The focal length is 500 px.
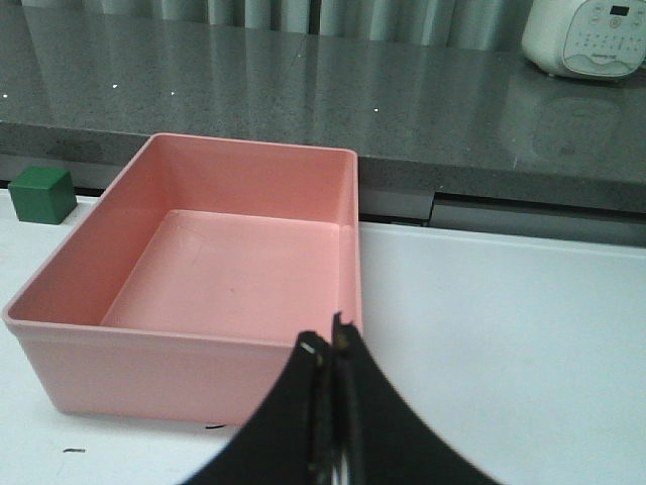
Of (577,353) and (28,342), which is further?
(577,353)

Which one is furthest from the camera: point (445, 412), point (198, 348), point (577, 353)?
point (577, 353)

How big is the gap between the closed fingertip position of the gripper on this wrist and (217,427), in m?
0.305

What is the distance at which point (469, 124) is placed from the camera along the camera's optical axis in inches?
28.02

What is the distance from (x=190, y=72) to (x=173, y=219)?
1.063 ft

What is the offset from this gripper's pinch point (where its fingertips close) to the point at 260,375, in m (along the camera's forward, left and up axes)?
(0.226, 0.043, -0.067)

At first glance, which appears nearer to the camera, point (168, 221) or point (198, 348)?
point (198, 348)

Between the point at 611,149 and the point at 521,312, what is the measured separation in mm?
305

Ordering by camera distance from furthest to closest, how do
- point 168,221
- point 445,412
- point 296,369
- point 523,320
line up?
point 168,221 → point 523,320 → point 445,412 → point 296,369

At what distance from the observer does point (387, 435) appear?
72 mm

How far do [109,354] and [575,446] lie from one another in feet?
1.176

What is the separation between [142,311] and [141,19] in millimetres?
850

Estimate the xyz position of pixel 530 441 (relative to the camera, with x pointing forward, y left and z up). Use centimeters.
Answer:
(39.6, -16.6, -16.6)

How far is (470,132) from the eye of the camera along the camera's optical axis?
2.249 ft

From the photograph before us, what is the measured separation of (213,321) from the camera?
470mm

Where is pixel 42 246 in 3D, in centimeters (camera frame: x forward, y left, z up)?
(55.7, 30.7, -1.7)

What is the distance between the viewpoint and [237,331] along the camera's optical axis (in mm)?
462

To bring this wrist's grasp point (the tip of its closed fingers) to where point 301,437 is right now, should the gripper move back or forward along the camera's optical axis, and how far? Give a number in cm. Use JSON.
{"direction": "back", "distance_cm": 4.4}

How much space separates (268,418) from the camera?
7.7 centimetres

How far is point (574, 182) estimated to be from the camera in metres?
0.595

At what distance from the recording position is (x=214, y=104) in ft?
2.307

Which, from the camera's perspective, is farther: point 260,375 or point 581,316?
point 581,316

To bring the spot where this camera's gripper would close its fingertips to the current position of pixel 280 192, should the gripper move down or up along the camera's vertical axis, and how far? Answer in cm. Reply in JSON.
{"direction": "up", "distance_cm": 7.9}

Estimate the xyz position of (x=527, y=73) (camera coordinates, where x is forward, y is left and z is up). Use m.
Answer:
(0.962, -0.399, 0.302)

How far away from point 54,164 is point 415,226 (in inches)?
18.25

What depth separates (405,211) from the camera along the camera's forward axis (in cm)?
65.0

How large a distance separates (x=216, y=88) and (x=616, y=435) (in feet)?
2.155
